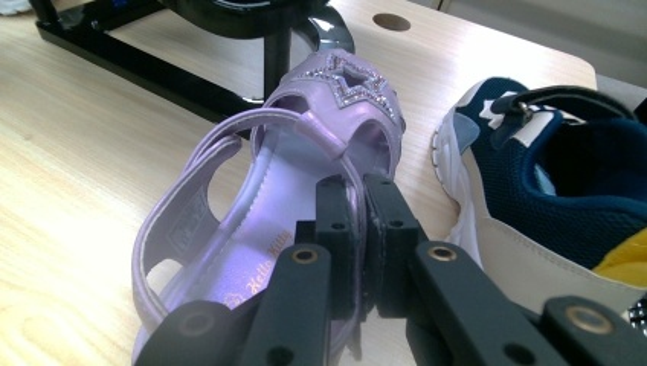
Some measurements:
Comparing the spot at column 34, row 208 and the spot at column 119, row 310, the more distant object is the spot at column 34, row 208.
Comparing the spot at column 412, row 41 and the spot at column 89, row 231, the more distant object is the spot at column 412, row 41.
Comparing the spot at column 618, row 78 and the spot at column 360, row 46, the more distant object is the spot at column 618, row 78.
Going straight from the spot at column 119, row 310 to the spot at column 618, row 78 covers 76.6 in.
